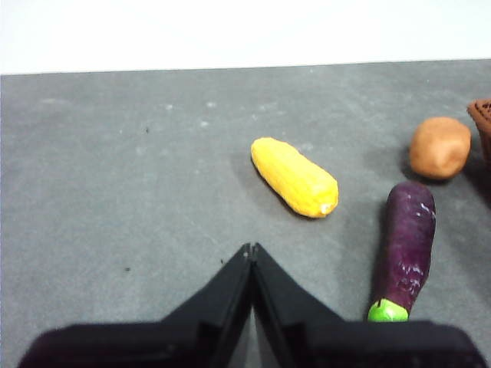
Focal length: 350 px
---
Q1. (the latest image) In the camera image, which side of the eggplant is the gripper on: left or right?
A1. left

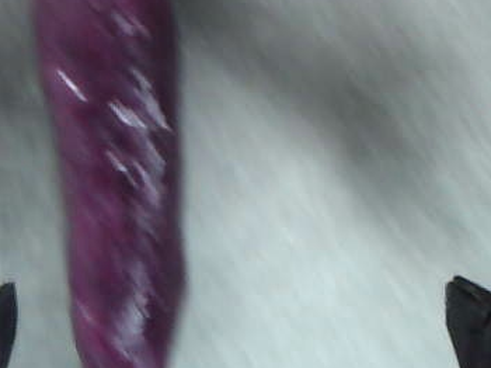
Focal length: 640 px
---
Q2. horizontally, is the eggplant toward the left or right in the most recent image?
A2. left

